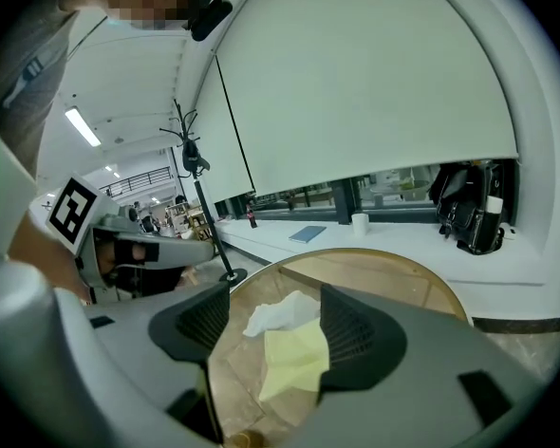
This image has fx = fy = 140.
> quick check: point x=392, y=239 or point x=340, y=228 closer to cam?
point x=392, y=239
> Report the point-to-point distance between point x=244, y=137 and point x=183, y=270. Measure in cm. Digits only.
136.1
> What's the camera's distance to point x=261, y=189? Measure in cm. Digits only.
129.5
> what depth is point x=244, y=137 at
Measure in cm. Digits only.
117.2
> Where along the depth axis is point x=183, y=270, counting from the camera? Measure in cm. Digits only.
13.6
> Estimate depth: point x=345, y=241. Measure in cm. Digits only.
68.9
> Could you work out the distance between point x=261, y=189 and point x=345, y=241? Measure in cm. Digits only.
88.5
